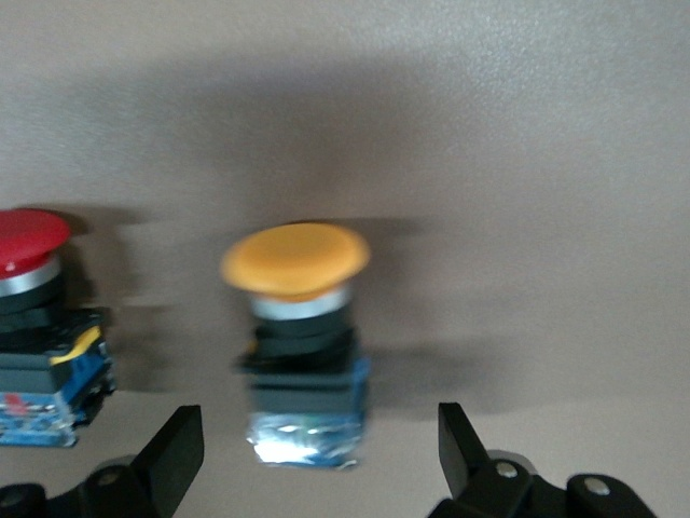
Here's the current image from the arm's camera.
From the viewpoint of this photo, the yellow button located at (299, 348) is 12.7 cm away.
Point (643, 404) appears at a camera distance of 15.8 cm.
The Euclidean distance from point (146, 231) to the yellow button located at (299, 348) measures 6.8 cm.
